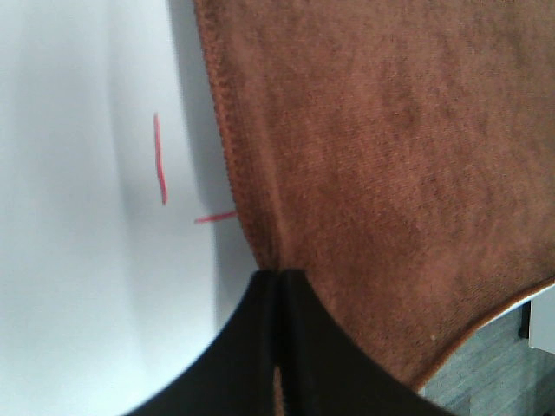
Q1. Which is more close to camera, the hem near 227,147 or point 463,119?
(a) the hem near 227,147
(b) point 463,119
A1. (a)

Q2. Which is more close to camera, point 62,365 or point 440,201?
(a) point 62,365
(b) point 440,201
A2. (a)

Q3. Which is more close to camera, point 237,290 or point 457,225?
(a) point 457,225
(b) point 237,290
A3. (b)

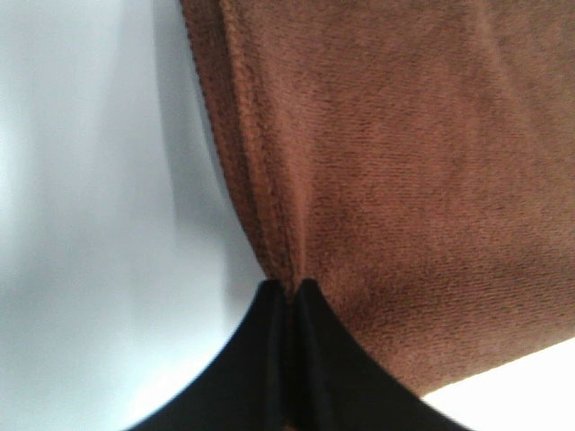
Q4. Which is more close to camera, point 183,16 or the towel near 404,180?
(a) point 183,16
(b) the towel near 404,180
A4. (a)

